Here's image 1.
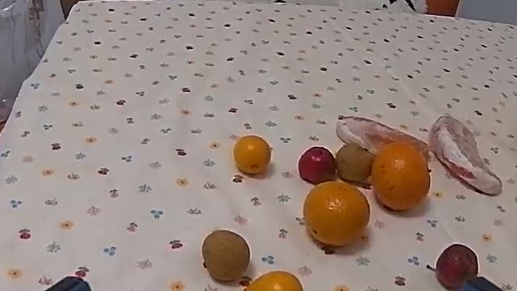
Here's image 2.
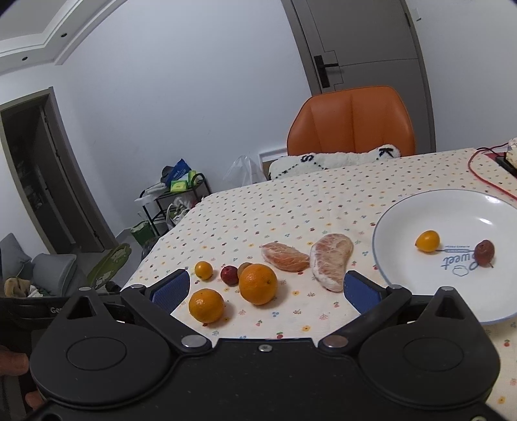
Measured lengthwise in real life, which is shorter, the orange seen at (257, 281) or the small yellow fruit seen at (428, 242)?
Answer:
small yellow fruit
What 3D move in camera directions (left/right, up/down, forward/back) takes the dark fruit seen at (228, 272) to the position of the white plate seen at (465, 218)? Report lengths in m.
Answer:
0.30 right, 0.07 up, 0.06 back
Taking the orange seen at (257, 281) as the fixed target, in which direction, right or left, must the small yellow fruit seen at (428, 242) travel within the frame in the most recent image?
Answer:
left
